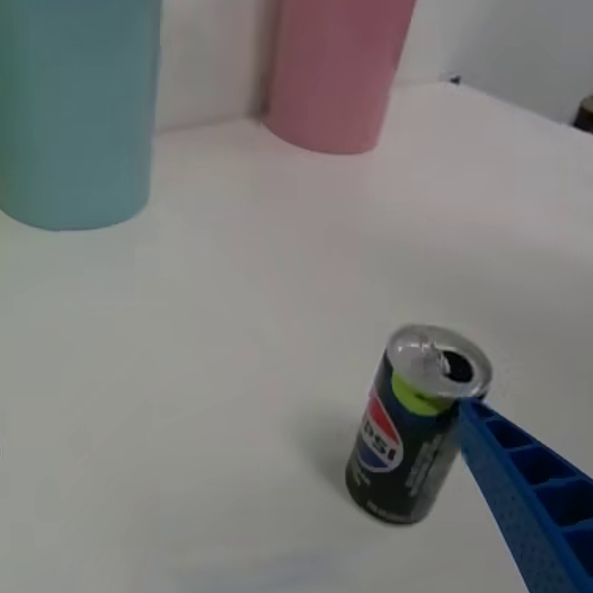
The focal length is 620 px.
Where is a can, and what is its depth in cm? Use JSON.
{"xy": [418, 430], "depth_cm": 30.1}
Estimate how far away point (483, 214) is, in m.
0.680
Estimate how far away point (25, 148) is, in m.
0.524
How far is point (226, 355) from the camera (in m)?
0.446
